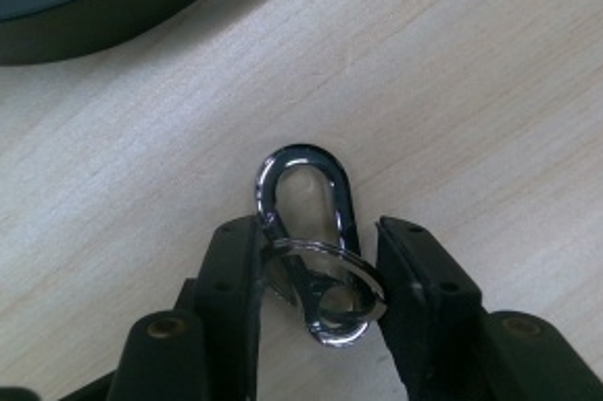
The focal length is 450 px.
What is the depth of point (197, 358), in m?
0.063
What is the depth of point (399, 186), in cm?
11.4
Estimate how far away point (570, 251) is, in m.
0.121
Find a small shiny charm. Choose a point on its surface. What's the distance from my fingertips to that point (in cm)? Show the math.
Where the fingertips would meet: at (314, 255), depth ≈ 11.4 cm
Small shiny charm: at (339, 295), depth ≈ 9.5 cm
Forward = object depth - fingertip depth = 9.5 - 11.4 = -1.9 cm
Right of the fingertips ≈ 0.4 cm
Down from the fingertips ≈ 0.7 cm
Total distance = √(forward² + right² + down²) = √((-1.9)² + 0.4² + 0.7²) = 2.1 cm
